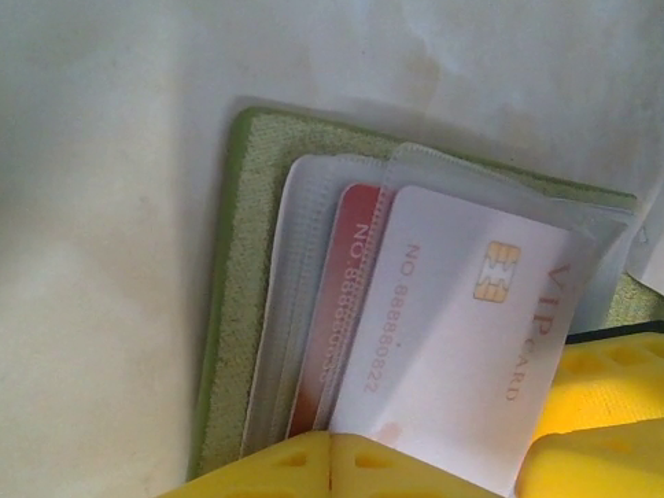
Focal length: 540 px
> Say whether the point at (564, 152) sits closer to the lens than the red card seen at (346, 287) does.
No.
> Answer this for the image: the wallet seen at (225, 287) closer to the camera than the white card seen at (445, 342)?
Yes.
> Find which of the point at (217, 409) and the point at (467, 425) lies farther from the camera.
The point at (467, 425).
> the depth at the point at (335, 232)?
0.084 metres.
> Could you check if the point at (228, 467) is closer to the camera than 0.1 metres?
Yes.
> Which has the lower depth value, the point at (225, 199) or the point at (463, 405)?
The point at (225, 199).
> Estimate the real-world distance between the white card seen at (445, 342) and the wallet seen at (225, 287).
0.044 metres.
